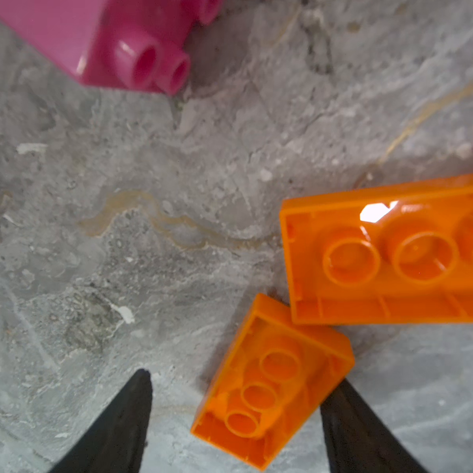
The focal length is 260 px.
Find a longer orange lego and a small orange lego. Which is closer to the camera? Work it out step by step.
Longer orange lego: pixel (444, 253), depth ~ 6.1 cm
Small orange lego: pixel (272, 384), depth ~ 8.4 cm
Depths: 6.1 < 8.4
Closer: longer orange lego
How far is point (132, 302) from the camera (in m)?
0.10
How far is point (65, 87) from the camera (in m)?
0.08
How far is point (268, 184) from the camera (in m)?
0.08
